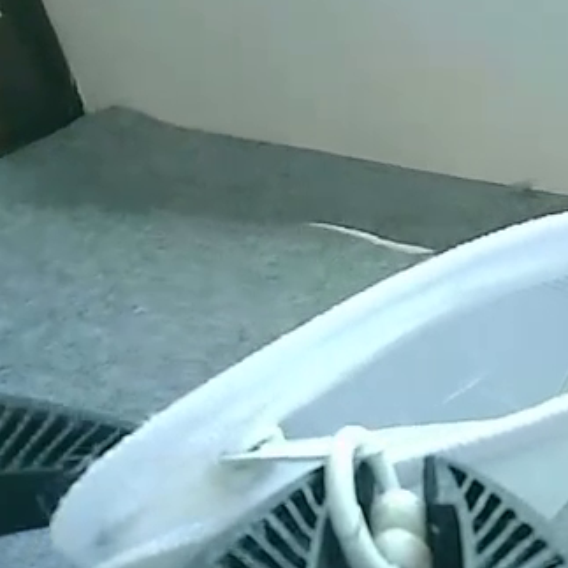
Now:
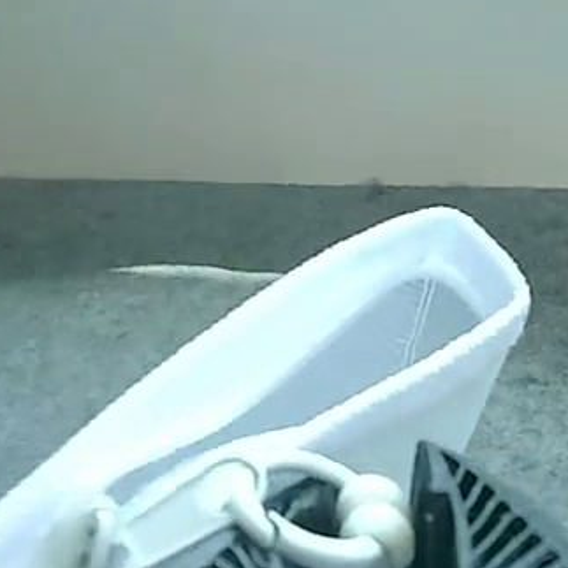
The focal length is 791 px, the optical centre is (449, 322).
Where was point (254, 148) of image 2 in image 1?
[425, 137]
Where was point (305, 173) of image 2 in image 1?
[465, 168]
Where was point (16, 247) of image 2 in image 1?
[197, 187]
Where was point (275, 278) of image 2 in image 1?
[424, 253]
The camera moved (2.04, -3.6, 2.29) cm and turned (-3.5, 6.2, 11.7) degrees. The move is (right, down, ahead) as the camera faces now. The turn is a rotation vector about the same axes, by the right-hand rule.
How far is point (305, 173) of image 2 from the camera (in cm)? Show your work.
Match in image 1: (465, 168)
Lens distortion: small
Without the rotation = (465, 168) rotated by (3.5, -6.2, -11.7) degrees = (342, 125)
Disparity in y = 125 - 173 = -48 px
Pixels from centre = 125 - 322 = -197 px
Depth = (focal length * move down - pixels from centre * move ahead) / disparity = (791 * (-3.6) - (-197) * 2.29) / (-48) = (-2847.6 - (-451.13)) / (-48) = -2396.47 / (-48) = 49.9 cm
